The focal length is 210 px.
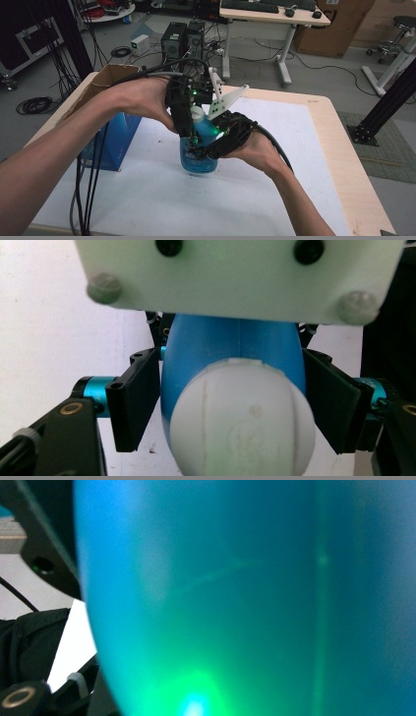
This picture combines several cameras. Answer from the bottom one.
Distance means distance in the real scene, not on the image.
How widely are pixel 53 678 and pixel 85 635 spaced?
0.152 feet

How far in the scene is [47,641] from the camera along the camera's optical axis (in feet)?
1.07

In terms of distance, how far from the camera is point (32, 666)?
308 millimetres

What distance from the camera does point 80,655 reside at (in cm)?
20.9

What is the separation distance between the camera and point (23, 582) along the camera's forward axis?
1.08m

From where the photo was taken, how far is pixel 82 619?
23.2 centimetres

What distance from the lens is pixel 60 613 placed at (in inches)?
14.09

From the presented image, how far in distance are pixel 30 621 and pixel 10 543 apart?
1235 mm

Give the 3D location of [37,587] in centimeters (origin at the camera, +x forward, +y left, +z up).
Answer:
(106.3, 85.3, 5.5)

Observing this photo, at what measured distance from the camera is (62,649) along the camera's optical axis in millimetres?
214

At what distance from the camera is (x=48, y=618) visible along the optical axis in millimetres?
347

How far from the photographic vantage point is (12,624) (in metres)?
0.34

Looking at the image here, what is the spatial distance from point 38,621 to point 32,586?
95.7 cm

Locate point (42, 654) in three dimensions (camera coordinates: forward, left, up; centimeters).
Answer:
(31.6, 24.6, -8.4)

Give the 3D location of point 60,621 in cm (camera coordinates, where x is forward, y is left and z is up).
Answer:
(34.6, 24.0, -3.7)

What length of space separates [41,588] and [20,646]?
0.93 m

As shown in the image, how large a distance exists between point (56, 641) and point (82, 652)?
6.38 inches
